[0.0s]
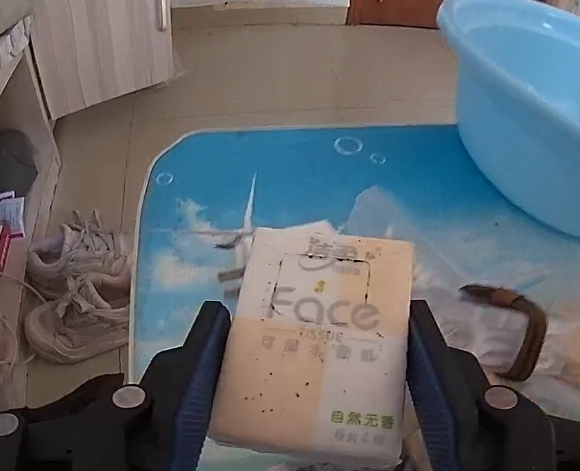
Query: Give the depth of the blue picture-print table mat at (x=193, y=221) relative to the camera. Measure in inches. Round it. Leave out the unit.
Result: 10
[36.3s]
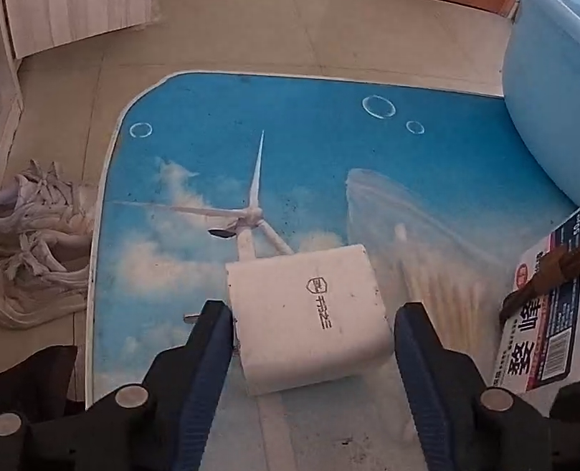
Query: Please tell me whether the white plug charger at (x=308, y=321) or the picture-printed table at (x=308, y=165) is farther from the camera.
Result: picture-printed table
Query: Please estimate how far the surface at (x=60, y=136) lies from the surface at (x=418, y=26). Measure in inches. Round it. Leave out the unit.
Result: 49
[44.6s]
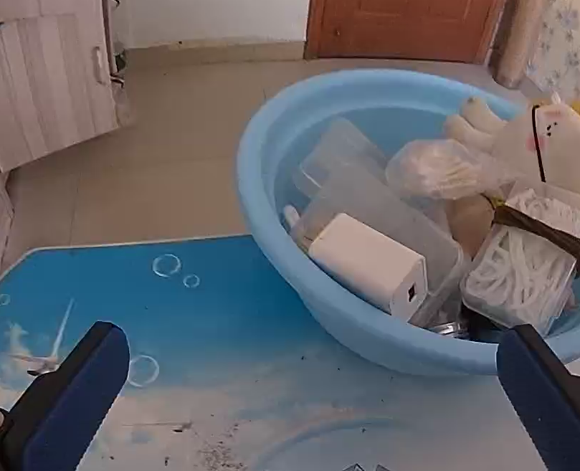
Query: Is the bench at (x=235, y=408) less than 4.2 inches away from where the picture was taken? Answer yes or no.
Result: no
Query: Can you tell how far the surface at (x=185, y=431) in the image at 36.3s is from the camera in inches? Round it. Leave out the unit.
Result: 3
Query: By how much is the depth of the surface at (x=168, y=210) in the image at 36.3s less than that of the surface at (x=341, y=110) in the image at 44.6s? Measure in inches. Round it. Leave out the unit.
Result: 6
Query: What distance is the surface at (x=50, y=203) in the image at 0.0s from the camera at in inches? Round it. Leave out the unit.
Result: 36
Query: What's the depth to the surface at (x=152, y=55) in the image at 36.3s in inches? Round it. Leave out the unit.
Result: 41
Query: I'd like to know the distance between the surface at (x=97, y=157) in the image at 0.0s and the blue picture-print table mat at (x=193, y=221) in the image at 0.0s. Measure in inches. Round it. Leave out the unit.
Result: 36
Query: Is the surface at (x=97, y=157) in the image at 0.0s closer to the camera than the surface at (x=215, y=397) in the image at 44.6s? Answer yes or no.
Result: no
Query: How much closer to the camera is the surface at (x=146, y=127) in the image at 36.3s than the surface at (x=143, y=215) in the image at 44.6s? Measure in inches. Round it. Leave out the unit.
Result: 34
